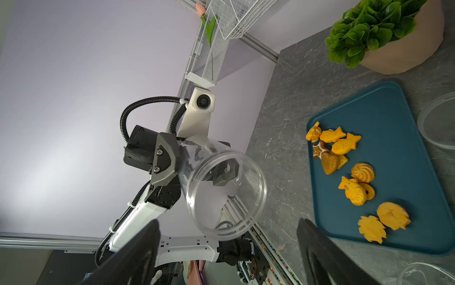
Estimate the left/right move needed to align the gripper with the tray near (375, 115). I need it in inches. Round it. 13 in right.
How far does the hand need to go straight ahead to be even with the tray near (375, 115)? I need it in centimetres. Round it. About 28 cm.
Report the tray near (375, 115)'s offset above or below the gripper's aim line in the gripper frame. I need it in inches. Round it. 1 in down.
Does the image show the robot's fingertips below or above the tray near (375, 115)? Below.
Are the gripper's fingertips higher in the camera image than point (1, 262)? Yes.
